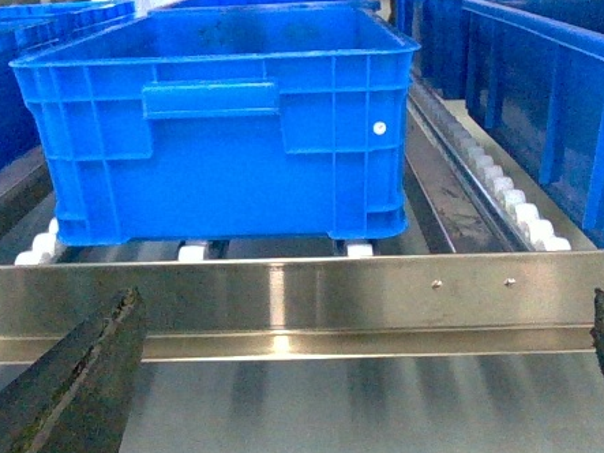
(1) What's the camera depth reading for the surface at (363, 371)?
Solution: 0.814 m.
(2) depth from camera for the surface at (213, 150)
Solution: 0.437 m.
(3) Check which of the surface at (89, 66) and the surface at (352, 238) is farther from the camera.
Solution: The surface at (352, 238).
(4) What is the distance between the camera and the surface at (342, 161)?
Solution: 0.445 m.
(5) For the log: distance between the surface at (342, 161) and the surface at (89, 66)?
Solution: 0.208 m.
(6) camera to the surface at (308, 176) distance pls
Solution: 0.450 m.
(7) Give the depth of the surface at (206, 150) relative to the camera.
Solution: 0.437 m.
